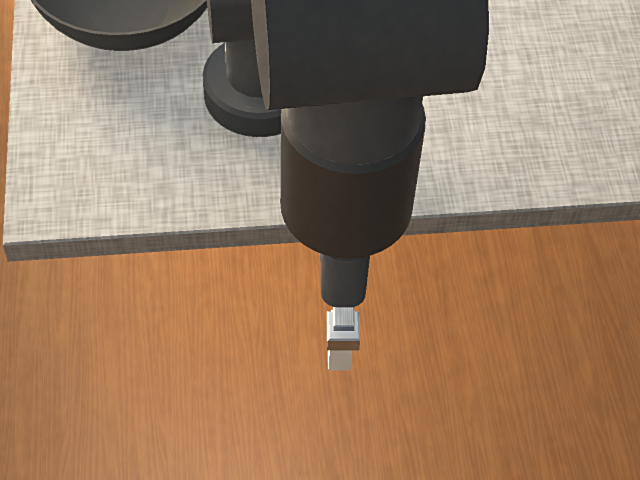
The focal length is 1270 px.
pixel [150, 0] camera range - 1.30 m.
camera-to-pixel [251, 175] distance - 1.18 m.
measured depth of pixel [628, 323] - 1.95 m.
